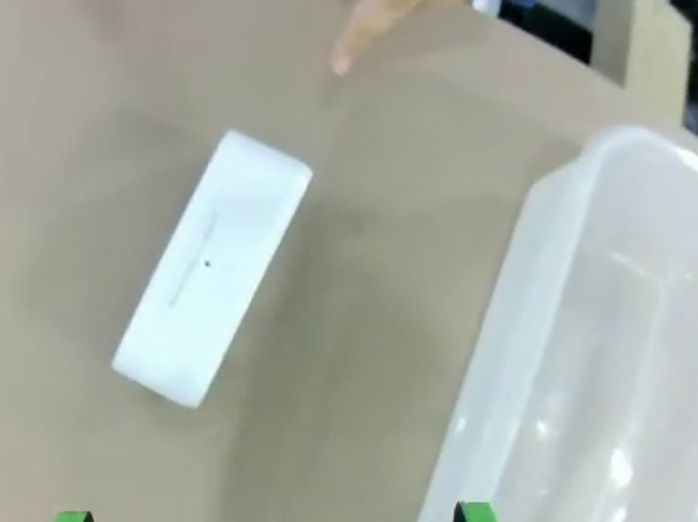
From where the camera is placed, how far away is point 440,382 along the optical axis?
0.411 meters

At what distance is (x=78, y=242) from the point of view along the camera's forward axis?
35.5cm

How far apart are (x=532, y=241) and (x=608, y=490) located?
0.210 metres

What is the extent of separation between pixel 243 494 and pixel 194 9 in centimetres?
29.7

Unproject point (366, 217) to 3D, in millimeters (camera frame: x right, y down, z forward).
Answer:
(11, -26, 401)

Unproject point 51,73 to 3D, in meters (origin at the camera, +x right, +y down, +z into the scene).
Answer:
(-0.171, -0.115, 0.352)

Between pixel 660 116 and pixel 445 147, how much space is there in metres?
0.194

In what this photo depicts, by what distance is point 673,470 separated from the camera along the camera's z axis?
1.411 feet

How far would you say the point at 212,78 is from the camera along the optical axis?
1.240 feet

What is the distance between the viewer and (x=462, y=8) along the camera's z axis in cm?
42.4

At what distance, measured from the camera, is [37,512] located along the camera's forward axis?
34.3 cm

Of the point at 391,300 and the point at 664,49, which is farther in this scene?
the point at 664,49

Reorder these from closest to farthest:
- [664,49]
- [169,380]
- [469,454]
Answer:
1. [169,380]
2. [469,454]
3. [664,49]

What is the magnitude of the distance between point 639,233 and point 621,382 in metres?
0.107

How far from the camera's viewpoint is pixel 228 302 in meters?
0.307

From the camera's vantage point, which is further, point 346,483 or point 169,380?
point 346,483

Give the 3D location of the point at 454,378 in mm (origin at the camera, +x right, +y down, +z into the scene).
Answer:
(68, 74, 413)

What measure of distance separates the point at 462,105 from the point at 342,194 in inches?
4.02

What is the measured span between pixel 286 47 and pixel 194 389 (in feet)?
0.703

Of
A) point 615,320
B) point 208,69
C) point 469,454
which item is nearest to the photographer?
point 469,454

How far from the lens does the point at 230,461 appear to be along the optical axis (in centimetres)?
37.5

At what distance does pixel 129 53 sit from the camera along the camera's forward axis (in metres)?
0.365

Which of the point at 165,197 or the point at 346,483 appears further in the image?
the point at 346,483
